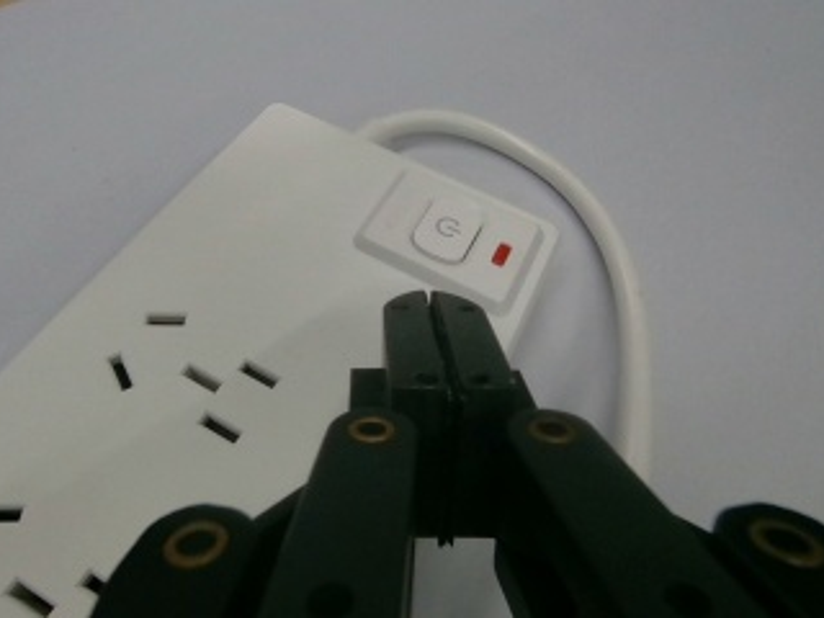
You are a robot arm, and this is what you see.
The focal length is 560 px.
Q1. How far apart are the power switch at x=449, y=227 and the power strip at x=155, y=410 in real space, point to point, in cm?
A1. Around 7.4cm.

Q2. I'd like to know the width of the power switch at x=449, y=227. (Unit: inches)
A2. Best guess: 0.5in.

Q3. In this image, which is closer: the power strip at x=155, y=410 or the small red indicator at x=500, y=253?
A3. The power strip, by the look of it.

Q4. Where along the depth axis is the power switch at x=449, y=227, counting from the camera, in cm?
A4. 13.0cm or so.

